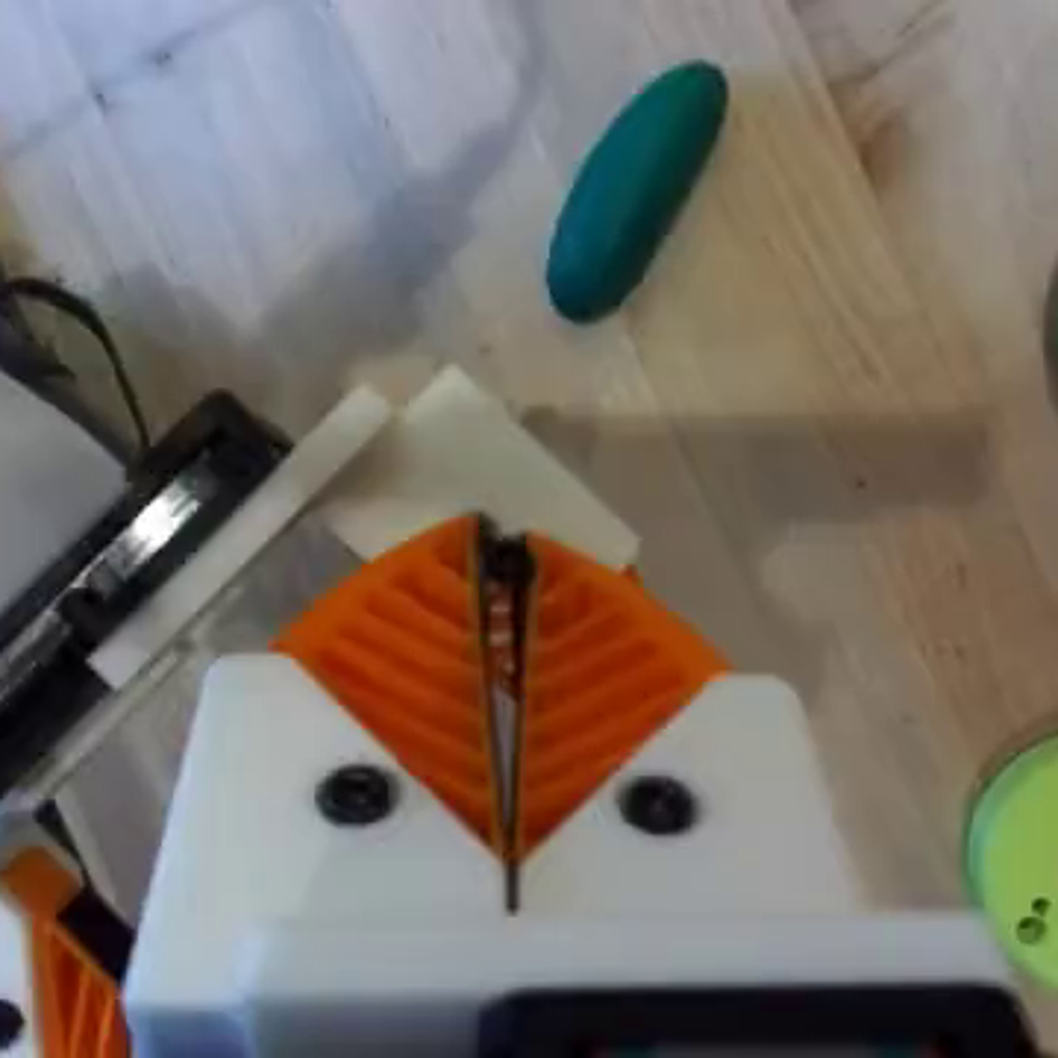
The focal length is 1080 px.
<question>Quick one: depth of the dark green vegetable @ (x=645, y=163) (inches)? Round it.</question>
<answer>13 in</answer>
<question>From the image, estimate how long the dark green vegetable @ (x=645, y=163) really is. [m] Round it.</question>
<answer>0.09 m</answer>
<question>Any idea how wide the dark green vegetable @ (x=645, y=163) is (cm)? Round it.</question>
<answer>3 cm</answer>
